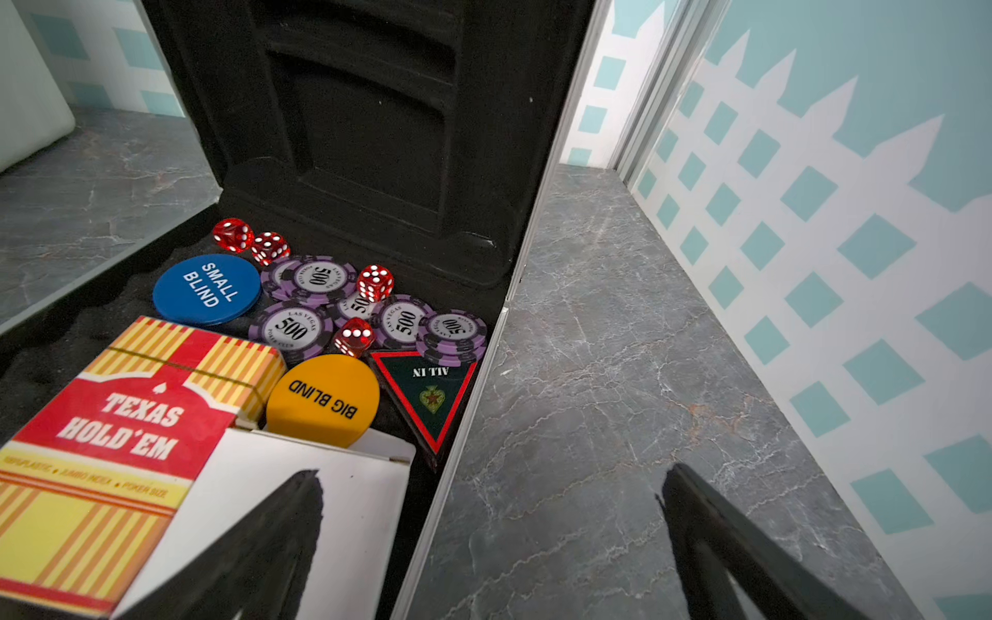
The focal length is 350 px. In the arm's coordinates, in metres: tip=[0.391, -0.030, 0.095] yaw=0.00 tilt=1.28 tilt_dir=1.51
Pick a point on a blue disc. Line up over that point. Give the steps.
Blue disc: pixel (208, 289)
Where the gripper would land: (455, 570)
Offset right in the picture ≈ -0.151 m
Offset up in the picture ≈ 0.110 m
Picture right, in the arm's axes = (cos(yaw), sin(yaw)) = (cos(0.00), sin(0.00)) = (1.000, 0.000)
Picture up, in the arm's axes = (-sin(yaw), cos(yaw)) = (0.000, 1.000)
Move = offset right × picture right + offset up × picture up = -0.151 × (1.000, 0.000) + 0.110 × (0.000, 1.000) = (-0.151, 0.110) m
Goal = tip + move = (0.391, -0.030) + (-0.151, 0.110) = (0.240, 0.080) m
Length of the move = √((-0.151)² + 0.110²) = 0.187 m
Lined up before moving (within 0.02 m)? 0.187 ≥ 0.02, so no
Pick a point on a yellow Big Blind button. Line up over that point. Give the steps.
Yellow Big Blind button: pixel (325, 397)
Where the gripper would land: (455, 570)
Offset right in the picture ≈ -0.070 m
Offset up in the picture ≈ 0.056 m
Picture right, in the arm's axes = (cos(yaw), sin(yaw)) = (cos(0.00), sin(0.00)) = (1.000, 0.000)
Picture up, in the arm's axes = (-sin(yaw), cos(yaw)) = (0.000, 1.000)
Move = offset right × picture right + offset up × picture up = -0.070 × (1.000, 0.000) + 0.056 × (0.000, 1.000) = (-0.070, 0.056) m
Goal = tip + move = (0.391, -0.030) + (-0.070, 0.056) = (0.321, 0.026) m
Length of the move = √((-0.070)² + 0.056²) = 0.090 m
Lined up before moving (within 0.02 m)? 0.090 ≥ 0.02, so no
